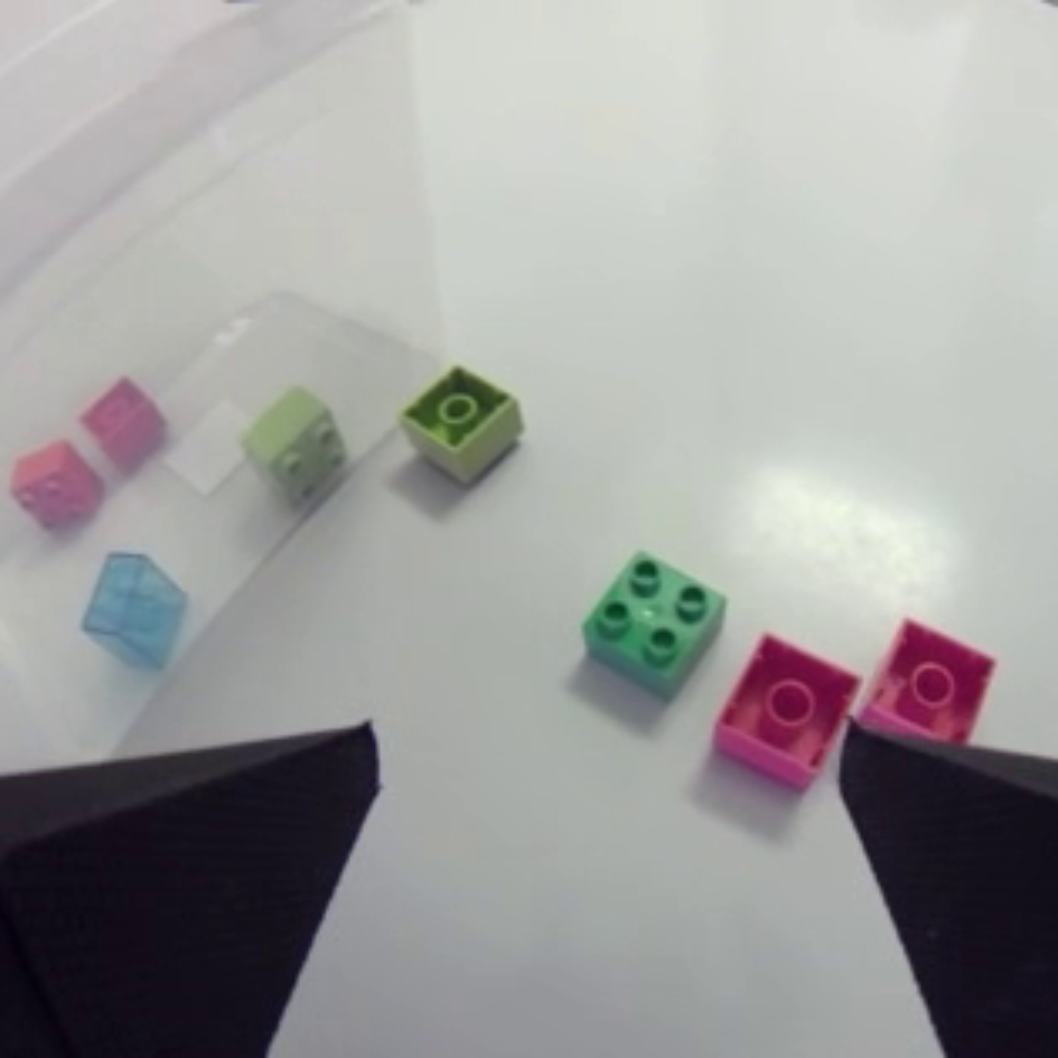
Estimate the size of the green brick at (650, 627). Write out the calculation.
True size ≈ 3.4 cm
Edge pixels: (623, 674), (681, 575)
Size in pixels = √((681 − 623)² + (674 − 575)²) = 115 px
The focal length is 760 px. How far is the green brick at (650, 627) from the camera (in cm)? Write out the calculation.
Distance from the camera = focal length × true size ÷ size in pixels = 760 × 3.4 ÷ 115 = 22.5 cm
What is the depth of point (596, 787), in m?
0.21
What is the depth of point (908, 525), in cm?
25.3
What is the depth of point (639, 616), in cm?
22.2
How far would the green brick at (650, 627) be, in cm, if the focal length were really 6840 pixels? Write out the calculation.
Distance from the camera = focal length × true size ÷ size in pixels = 6840 × 3.4 ÷ 115 = 202.2 cm
